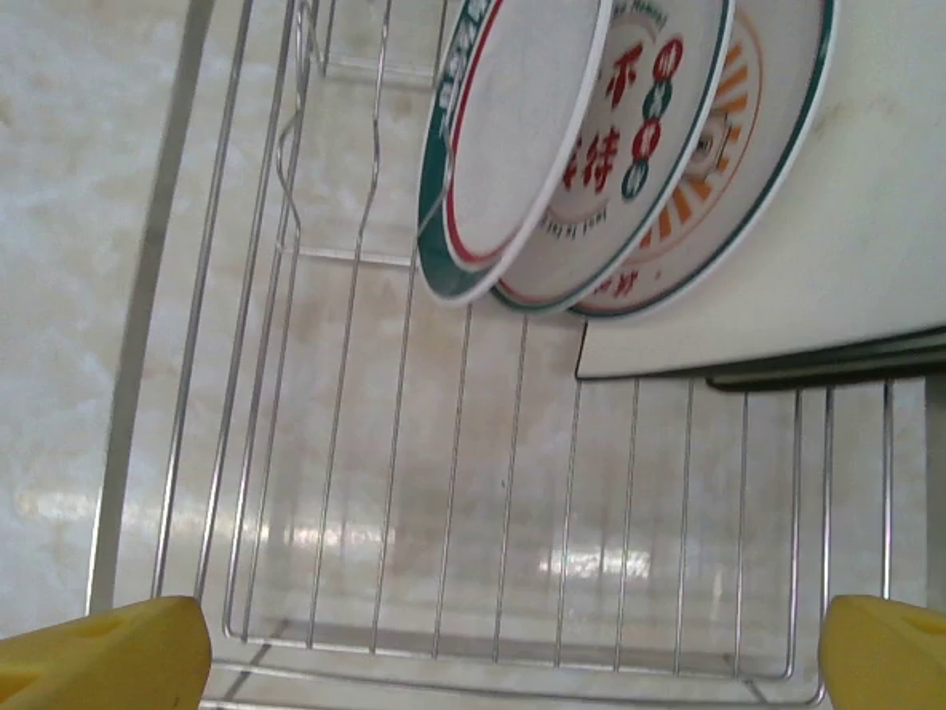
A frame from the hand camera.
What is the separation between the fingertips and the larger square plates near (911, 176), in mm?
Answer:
About 188 millimeters from the larger square plates near (911, 176).
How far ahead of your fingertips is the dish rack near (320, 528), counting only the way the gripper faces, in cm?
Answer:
Approx. 19.5 centimeters.
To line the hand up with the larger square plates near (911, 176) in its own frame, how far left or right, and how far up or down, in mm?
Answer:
To center the larger square plates near (911, 176) on the tool axis, the gripper moves 124 millimeters right and 48 millimeters up.
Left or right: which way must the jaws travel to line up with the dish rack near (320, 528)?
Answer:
Going by the photo, left.
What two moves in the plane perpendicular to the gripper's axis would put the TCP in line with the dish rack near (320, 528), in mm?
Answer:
The alignment correction needed for the dish rack near (320, 528) in the gripper frame is 99 millimeters left and 134 millimeters down.
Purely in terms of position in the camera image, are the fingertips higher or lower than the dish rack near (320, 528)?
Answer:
The fingertips are lower in the camera image.
